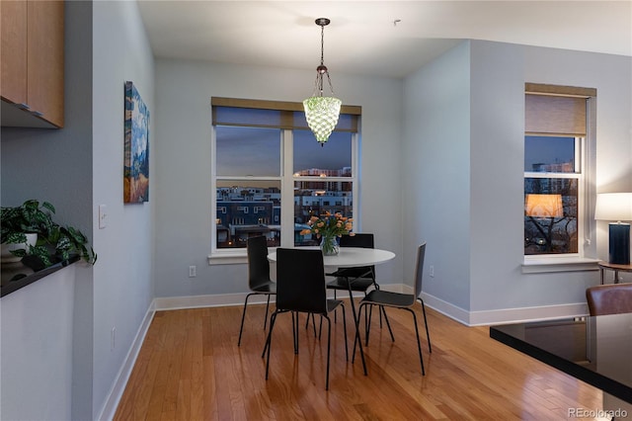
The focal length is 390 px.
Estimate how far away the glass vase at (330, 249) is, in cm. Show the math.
Opposite edges: (319, 245), (339, 245)
Actual size ≈ 15.9 cm
Size in the image = 339 - 319 = 20 px
Distance from the camera = focal length · actual size / size in the image = 390 · 15.9 / 20 = 310.1 cm
